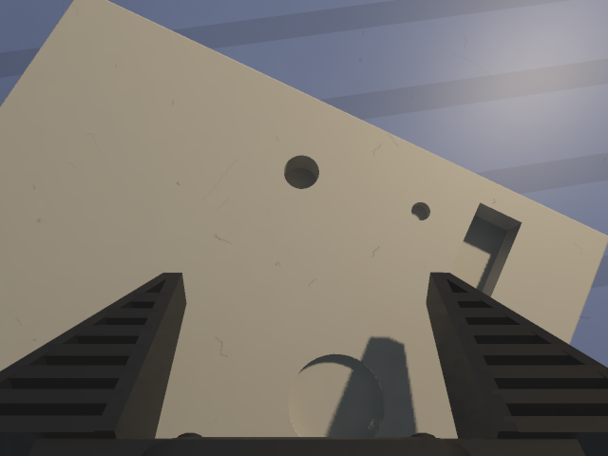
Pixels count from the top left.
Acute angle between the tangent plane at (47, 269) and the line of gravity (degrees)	90
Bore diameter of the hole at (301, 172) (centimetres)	1.0
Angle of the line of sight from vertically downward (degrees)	13
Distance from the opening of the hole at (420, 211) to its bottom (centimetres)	0.4
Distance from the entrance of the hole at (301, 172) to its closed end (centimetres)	1.1
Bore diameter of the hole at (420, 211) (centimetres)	0.5
